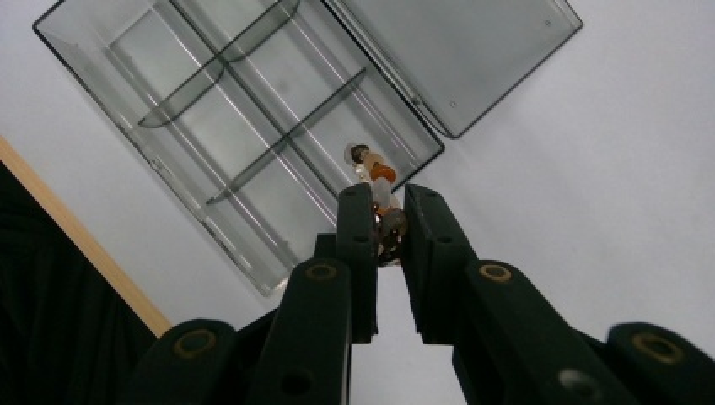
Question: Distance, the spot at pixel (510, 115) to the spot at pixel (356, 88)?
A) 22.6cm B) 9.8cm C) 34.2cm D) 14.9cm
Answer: B) 9.8cm

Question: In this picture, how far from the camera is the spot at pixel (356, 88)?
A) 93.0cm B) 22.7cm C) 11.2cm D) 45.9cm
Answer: B) 22.7cm

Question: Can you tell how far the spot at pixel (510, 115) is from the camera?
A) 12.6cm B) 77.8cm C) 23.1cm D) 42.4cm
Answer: C) 23.1cm

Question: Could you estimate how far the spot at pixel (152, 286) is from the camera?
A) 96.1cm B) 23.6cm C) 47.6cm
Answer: B) 23.6cm

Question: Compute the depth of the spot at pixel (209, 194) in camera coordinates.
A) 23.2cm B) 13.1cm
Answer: A) 23.2cm

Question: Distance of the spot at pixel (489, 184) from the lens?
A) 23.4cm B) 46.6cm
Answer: A) 23.4cm

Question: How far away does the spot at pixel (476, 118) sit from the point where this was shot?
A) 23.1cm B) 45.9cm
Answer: A) 23.1cm

